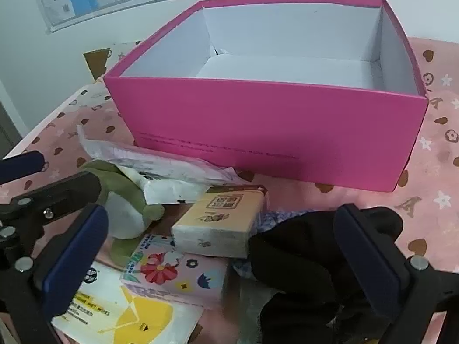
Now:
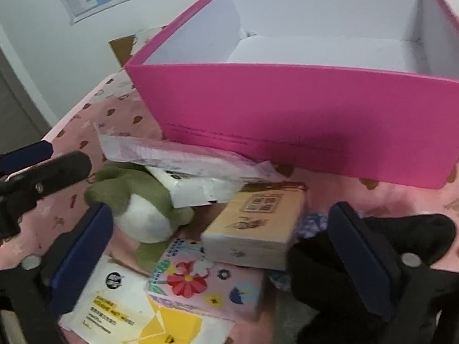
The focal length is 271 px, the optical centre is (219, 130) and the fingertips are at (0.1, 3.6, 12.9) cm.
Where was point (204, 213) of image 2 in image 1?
[174, 211]
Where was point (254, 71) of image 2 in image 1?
[219, 83]
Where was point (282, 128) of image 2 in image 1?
[243, 136]
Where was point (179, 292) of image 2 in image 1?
[152, 279]
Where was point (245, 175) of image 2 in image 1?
[210, 177]
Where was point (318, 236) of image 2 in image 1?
[274, 226]
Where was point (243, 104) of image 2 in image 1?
[209, 114]
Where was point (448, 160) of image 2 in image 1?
[397, 166]
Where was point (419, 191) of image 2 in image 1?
[371, 194]
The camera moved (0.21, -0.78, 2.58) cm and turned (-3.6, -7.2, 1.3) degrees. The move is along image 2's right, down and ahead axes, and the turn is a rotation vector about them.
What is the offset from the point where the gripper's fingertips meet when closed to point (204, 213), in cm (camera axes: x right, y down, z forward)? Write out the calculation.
In image 1: (174, 211)
Lens distortion: too large to triangulate
Depth ≈ 22.1 cm
Right of the camera ≈ -1.3 cm
Down from the camera ≈ 7.0 cm
From the fingertips = (right, down, depth) − fingertips = (-1.3, 7.0, 22.1) − (0.1, 3.6, 12.9) = (-1.4, 3.4, 9.2) cm
Between the fingers? no
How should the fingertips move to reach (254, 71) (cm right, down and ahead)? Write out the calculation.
In image 1: (219, 83)
Lens distortion: small
Corrected for the turn = (219, 83) rotated by (3.6, 7.2, -1.3) degrees = (252, 64)
Parallax in y = 64 − 71 = -7 px, too small to triangulate
Depth ≈ 16.8 cm
Right of the camera = (x − centre x) × depth ÷ focal length = (254 − 219) × 16.8 ÷ 271 = 2.2 cm
Down from the camera = (y − centre y) × depth ÷ focal length = (71 − 130) × 16.8 ÷ 271 = -3.7 cm
From the fingertips = (right, down, depth) − fingertips = (2.2, -3.7, 16.8) − (0.1, 3.6, 12.9) = (2.1, -7.3, 3.9) cm
Between the fingers? no
